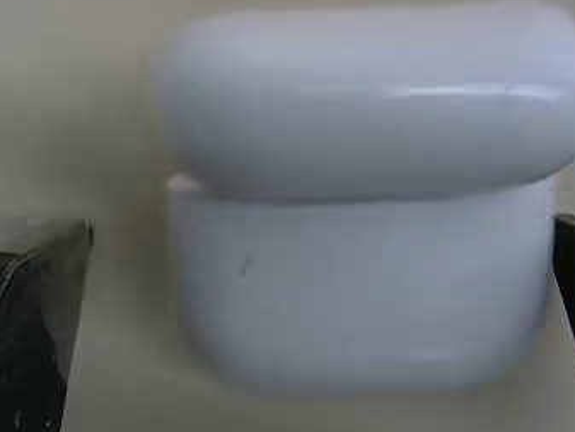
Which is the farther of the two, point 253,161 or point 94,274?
point 94,274

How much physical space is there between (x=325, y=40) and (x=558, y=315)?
0.058m

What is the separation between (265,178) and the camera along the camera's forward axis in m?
0.075

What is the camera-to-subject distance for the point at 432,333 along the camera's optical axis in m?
0.084

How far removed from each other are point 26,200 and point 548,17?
77mm

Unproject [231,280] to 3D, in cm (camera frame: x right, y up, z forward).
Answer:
(-0.7, -0.8, 8.4)

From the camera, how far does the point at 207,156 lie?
7.4cm

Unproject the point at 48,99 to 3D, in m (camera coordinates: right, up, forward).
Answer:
(-0.037, 0.018, 0.101)

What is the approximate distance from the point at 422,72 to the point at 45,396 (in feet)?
0.181

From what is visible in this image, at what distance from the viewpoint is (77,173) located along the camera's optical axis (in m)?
0.102

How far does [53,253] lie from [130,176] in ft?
0.072

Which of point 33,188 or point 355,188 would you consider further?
point 33,188

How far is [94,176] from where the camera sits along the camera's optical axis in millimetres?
102

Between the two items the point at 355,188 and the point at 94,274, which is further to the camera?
the point at 94,274

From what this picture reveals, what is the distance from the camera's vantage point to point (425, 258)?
0.084m

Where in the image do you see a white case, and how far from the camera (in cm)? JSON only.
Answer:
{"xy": [371, 193], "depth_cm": 7.9}

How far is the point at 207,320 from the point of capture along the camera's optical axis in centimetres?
8.6

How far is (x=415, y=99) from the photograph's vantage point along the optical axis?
71 mm
